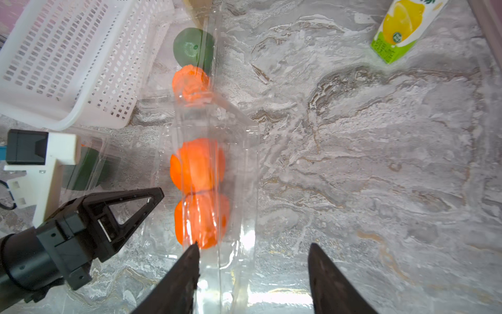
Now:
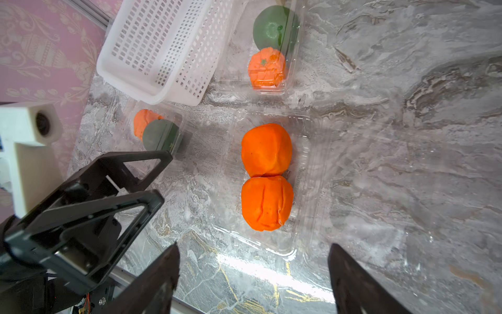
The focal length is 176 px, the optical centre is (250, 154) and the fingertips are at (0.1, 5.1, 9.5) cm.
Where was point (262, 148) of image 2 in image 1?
[195, 161]
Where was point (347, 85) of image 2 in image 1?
[264, 95]
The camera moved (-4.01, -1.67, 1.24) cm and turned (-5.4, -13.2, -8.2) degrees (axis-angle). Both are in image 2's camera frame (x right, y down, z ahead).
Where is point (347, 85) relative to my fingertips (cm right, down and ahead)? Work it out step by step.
In image 1: (264, 95)
Lens distortion: small
Corrected for the turn = (264, 95) rotated by (5.4, 13.2, 8.2) degrees = (318, 78)
Disparity in x = 318 − 347 = -29 px
Pixels from centre = 318 − 250 = 68 px
Depth = (focal length × move right − pixels from centre × move ahead) / disparity = (176 × (-4.01) − 68 × 1.24) / (-29) = (-705.76 − 84.32) / (-29) = -790.08 / (-29) = 27.2 cm
Right of the camera ≈ 14.9 cm
Down from the camera ≈ -9.8 cm
Offset = (right, down, depth) − fingertips = (14.9, -9.8, 27.2) − (0.1, 5.1, 9.5) = (14.8, -14.9, 17.7) cm
Would the fingertips close on that exact spot? no
